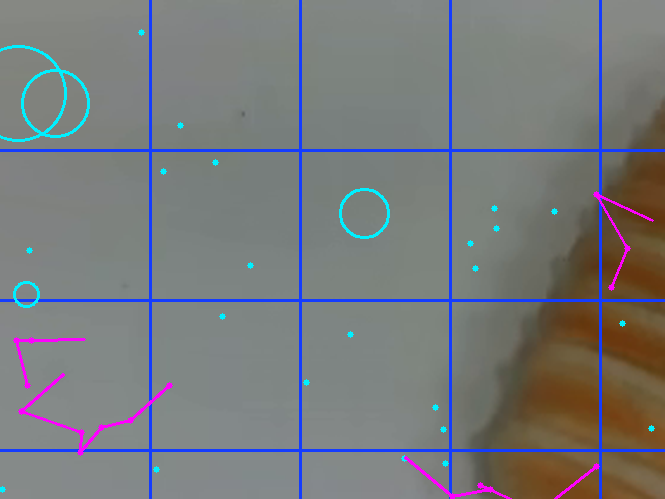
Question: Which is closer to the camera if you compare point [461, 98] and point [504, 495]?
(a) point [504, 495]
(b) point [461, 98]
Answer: (a) point [504, 495]

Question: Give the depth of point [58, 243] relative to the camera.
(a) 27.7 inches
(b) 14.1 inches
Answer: (b) 14.1 inches

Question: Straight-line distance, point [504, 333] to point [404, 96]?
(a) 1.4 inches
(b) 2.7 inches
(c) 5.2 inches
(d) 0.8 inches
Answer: (b) 2.7 inches

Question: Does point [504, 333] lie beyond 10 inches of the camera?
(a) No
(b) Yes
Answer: (b) Yes

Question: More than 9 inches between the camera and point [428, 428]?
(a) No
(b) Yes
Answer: (b) Yes

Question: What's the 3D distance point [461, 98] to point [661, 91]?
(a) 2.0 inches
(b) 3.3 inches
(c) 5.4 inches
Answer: (a) 2.0 inches

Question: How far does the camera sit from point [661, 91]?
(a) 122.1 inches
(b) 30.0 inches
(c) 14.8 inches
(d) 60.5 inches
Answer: (c) 14.8 inches

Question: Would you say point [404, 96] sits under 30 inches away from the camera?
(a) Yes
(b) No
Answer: (a) Yes

